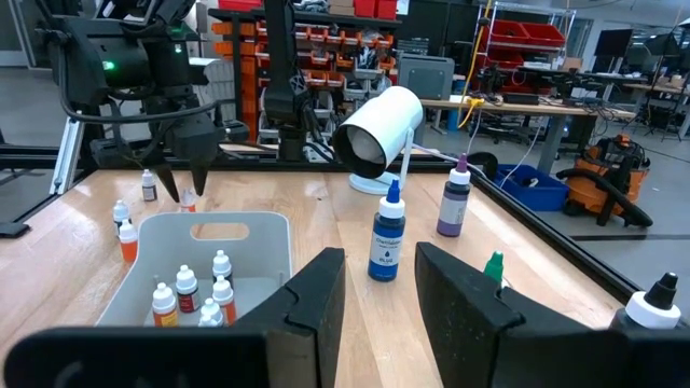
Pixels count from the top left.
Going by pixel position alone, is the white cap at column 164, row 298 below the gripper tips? yes
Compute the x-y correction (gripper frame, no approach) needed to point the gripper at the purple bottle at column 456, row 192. right 5.2 in; down 4.0 in
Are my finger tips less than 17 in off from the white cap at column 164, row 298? yes
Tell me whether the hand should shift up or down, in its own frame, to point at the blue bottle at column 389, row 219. down
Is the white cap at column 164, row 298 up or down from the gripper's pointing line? down
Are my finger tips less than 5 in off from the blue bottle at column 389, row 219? no
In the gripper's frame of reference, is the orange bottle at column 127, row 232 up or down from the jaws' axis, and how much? down 4.4 in
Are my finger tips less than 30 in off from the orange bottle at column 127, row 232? yes
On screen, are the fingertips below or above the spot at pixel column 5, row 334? above
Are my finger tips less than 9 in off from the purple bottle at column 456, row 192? no
